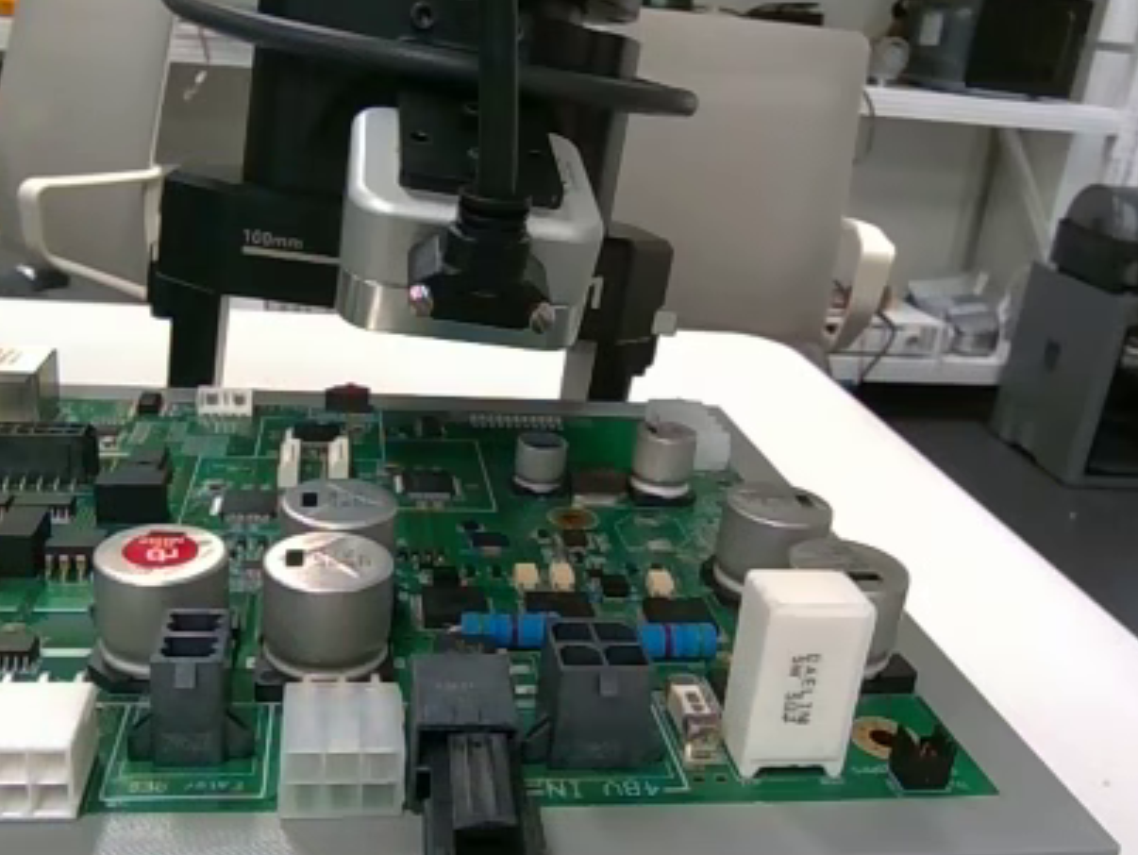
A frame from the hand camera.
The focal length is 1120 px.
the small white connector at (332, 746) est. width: 14 mm.
